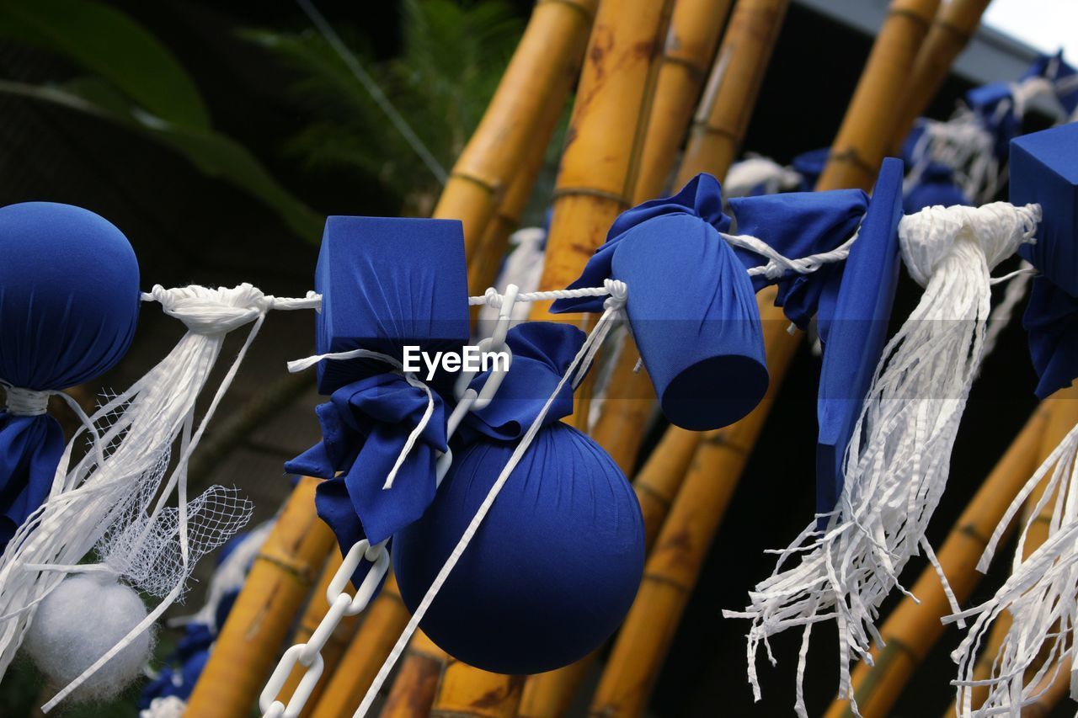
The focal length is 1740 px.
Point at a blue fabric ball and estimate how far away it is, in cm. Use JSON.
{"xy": [526, 554], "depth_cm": 93.1}
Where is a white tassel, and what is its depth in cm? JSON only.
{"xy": [896, 440], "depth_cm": 97.8}
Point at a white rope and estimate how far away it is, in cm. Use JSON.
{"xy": [499, 483], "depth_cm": 93.5}
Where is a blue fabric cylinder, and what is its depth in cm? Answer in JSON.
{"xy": [685, 306], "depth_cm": 94.6}
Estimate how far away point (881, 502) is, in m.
0.953
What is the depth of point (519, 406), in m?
0.969
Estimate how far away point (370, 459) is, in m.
0.928
